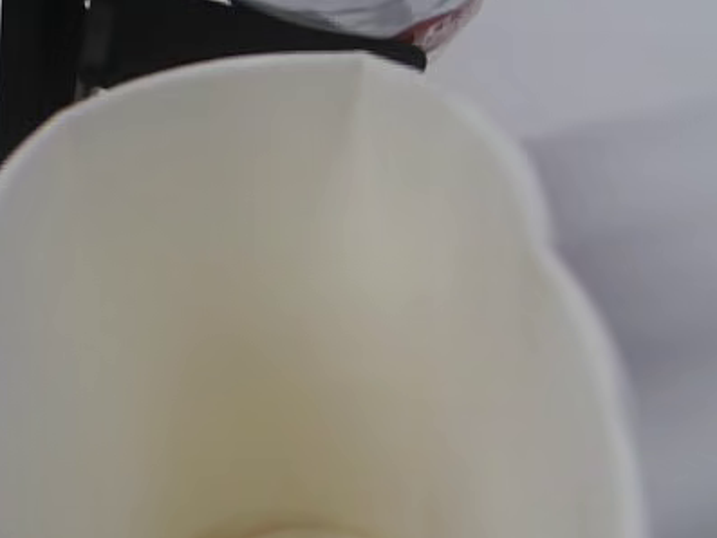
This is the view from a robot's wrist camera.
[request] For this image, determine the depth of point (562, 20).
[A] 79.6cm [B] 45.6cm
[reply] [B]
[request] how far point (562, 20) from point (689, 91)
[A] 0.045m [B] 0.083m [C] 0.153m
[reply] [B]
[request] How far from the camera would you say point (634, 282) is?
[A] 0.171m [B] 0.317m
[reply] [B]
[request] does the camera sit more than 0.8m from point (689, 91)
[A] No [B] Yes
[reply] [A]
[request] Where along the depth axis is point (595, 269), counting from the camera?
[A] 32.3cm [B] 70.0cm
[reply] [A]
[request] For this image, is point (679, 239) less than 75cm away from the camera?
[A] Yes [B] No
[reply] [A]
